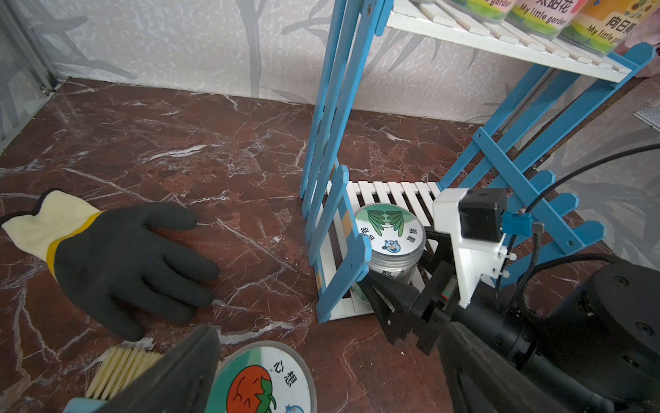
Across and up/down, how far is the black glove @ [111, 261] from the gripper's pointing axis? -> left 23.5 centimetres, down 7.6 centimetres
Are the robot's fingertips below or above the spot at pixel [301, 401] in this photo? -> above
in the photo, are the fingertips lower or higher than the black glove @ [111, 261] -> lower
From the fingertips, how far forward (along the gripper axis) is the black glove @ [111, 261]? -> about 13.5 centimetres
